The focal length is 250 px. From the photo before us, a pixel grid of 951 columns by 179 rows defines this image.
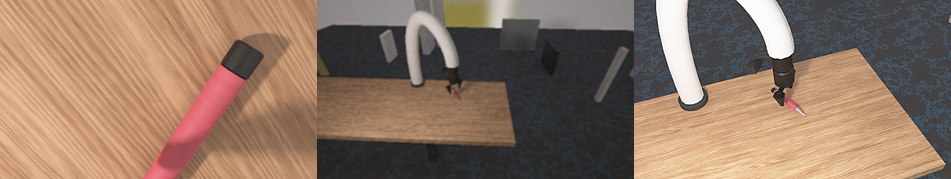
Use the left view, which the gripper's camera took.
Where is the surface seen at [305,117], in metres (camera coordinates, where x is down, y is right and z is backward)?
(0.016, 0.085, -0.146)

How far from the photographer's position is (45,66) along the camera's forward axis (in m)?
0.137

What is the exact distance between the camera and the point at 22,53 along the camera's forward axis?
135 millimetres

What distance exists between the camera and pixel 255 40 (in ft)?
0.433

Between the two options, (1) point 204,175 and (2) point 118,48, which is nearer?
(2) point 118,48

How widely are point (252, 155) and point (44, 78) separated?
0.131 metres

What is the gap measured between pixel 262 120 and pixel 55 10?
0.424 feet

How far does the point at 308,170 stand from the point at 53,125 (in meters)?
0.159

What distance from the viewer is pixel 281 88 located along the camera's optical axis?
0.140 m

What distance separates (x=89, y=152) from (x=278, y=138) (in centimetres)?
11.5

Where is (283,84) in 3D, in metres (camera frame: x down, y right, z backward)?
(-0.003, 0.070, -0.139)

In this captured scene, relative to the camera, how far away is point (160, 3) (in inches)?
4.98

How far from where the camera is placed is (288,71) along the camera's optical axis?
0.450 feet

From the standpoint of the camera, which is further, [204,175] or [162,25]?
[204,175]

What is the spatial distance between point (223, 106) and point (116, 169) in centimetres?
7.8

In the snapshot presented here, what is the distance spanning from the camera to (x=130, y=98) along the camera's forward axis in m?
0.143

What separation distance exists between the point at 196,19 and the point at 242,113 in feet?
0.197

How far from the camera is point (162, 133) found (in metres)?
0.149

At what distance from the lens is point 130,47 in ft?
0.438

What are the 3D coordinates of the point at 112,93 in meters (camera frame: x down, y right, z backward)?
(0.002, -0.026, -0.142)
